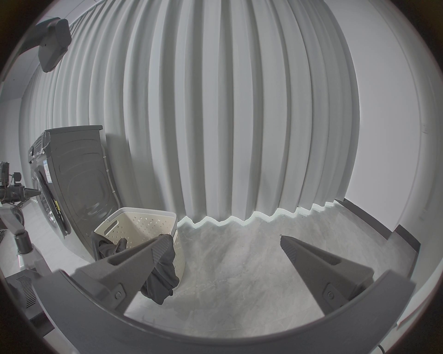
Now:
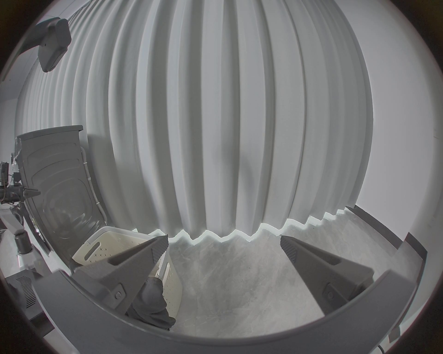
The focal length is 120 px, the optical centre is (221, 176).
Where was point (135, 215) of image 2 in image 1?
[145, 202]
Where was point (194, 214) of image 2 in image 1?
[196, 201]
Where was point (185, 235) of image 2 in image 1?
[188, 220]
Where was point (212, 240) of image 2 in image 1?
[211, 225]
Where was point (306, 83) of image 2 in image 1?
[291, 90]
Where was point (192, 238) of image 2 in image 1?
[194, 222]
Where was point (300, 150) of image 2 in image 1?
[284, 146]
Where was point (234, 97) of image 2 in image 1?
[228, 105]
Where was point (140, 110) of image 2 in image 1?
[153, 114]
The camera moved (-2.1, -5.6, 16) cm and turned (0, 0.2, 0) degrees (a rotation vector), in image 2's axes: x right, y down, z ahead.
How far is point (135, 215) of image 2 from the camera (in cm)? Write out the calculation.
In image 1: (145, 202)
Lens distortion: too large to triangulate
Depth by eye ≈ 69.9 cm
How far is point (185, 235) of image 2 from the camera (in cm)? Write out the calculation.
In image 1: (188, 220)
Lens distortion: too large to triangulate
Depth by eye ≈ 83.1 cm
